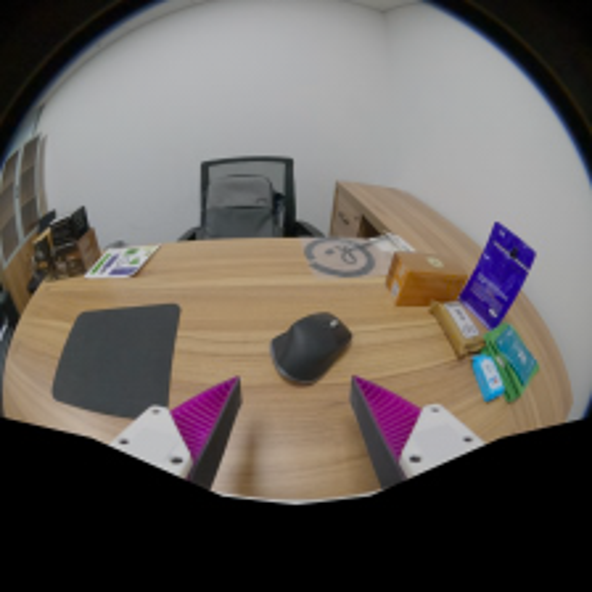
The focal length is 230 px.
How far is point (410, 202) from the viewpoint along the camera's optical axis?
1.03 meters

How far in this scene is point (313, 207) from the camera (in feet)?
5.28

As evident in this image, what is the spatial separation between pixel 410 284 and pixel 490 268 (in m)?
0.21

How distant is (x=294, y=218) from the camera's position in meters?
1.00

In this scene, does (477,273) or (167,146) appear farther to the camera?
(167,146)

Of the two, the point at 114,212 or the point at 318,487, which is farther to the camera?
the point at 114,212

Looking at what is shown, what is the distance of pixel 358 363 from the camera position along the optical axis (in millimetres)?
295

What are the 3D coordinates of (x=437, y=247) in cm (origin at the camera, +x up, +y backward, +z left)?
(15.0, -61.6, -44.1)

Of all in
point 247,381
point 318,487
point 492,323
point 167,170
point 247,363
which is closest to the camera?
point 318,487

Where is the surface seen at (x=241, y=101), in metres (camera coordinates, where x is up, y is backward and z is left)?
(1.244, -1.052, 0.351)

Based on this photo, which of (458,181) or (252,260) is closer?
(252,260)

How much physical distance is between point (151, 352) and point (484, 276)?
613 mm

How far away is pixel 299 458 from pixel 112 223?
212.6 centimetres

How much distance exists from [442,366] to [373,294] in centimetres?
18.3

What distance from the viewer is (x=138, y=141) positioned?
105.9 centimetres

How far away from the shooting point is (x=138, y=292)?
1.230 feet

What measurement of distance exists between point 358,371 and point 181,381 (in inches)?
9.03

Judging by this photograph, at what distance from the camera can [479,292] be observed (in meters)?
0.37

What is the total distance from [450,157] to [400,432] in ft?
4.02

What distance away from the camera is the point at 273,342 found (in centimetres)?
30.5

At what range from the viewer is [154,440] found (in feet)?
0.23

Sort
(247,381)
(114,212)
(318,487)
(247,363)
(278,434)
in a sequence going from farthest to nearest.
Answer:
(114,212) > (247,363) > (247,381) > (278,434) > (318,487)

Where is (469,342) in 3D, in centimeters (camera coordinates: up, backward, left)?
(-7.6, -28.8, -27.7)
